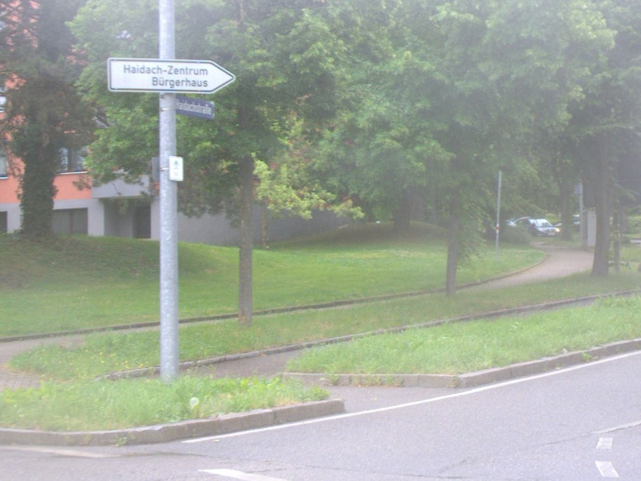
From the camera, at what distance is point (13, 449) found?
15.5 meters

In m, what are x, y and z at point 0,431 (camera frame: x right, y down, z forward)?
(-2.87, 1.70, 16.37)

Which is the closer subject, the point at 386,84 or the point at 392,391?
the point at 392,391

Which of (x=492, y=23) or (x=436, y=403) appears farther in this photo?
(x=492, y=23)

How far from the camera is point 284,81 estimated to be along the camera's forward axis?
30.5 metres

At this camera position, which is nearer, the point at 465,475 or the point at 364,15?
the point at 465,475

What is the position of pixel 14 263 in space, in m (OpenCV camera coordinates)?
(-7.76, 0.57, 46.33)

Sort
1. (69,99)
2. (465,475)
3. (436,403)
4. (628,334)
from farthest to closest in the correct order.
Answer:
(69,99), (628,334), (436,403), (465,475)

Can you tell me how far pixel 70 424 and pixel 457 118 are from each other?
2349cm

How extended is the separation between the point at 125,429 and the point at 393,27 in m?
18.4

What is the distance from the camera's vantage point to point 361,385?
75.2 ft

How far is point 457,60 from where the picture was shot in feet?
127

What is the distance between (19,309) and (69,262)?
9348 millimetres

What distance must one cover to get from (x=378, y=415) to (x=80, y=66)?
22.9 m

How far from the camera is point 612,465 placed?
14.2 metres

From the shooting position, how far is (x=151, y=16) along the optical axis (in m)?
32.3

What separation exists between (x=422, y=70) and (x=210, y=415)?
2202 cm

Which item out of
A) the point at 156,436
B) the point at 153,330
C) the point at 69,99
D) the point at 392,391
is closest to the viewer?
the point at 156,436

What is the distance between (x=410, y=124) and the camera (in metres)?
38.0

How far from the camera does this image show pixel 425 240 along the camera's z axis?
7200 cm

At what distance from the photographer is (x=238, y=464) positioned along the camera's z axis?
46.5ft

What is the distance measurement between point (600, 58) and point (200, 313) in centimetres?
1000

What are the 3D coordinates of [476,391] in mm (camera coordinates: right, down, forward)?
(1831, 1763, 21518)
